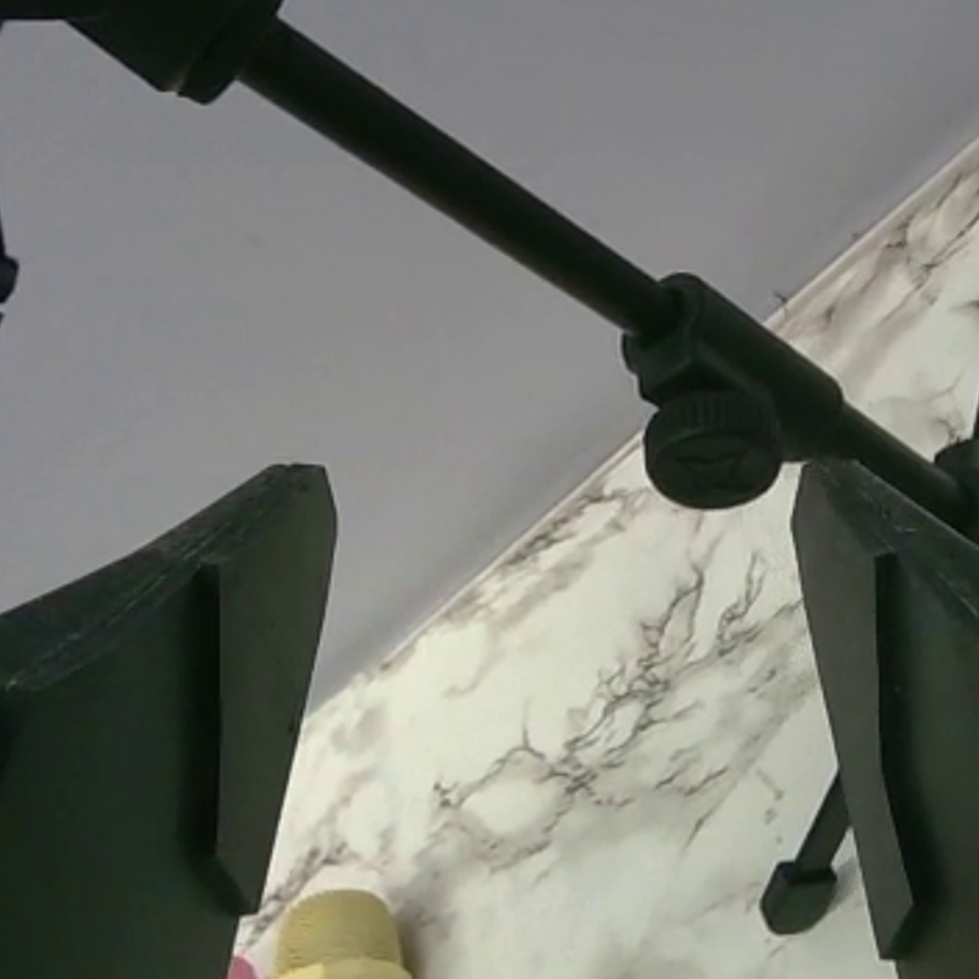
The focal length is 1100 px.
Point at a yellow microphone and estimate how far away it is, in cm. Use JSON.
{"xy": [337, 960], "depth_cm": 36.1}
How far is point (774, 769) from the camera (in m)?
0.316
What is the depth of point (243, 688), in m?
0.111
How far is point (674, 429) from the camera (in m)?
0.169
